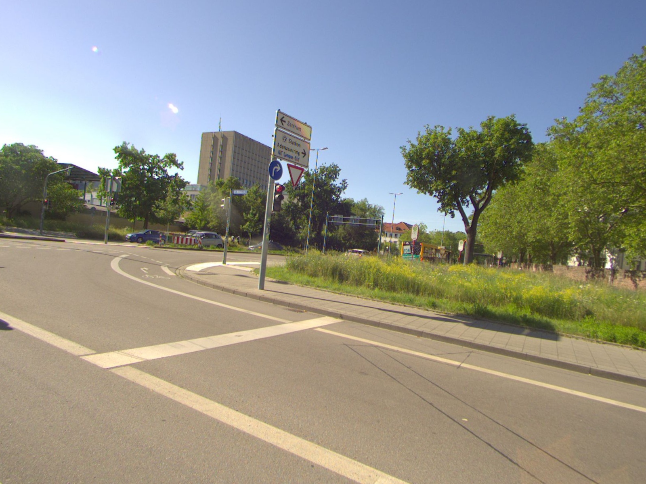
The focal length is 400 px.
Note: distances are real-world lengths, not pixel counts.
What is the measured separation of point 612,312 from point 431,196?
15.7 metres

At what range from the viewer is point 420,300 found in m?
12.4

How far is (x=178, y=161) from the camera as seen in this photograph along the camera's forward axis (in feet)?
182

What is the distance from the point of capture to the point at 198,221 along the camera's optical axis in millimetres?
64215

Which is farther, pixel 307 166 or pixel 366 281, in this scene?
pixel 366 281

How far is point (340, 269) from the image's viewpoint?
15.2 meters

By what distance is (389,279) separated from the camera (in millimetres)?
14060

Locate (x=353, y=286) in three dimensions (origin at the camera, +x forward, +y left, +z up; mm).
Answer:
(14487, -1091, -1555)

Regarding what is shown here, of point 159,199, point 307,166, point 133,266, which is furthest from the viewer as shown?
point 159,199

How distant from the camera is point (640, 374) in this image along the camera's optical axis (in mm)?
7219

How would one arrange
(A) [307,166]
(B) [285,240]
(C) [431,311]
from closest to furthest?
(C) [431,311], (A) [307,166], (B) [285,240]

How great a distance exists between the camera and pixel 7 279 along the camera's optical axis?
347 inches

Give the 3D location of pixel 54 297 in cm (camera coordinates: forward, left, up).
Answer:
(759, 528, -104)

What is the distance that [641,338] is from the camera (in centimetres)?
944

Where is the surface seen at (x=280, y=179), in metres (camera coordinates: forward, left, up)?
(12.29, 1.31, 1.86)

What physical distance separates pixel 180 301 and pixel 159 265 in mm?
8072

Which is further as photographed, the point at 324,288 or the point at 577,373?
the point at 324,288

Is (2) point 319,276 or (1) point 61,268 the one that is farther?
(2) point 319,276

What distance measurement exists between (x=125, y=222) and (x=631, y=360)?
6560 centimetres

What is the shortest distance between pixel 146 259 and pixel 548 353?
1548 centimetres

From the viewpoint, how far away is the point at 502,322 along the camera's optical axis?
10.7m

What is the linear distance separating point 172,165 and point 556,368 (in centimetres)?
5566

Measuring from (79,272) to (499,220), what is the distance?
52.0 m
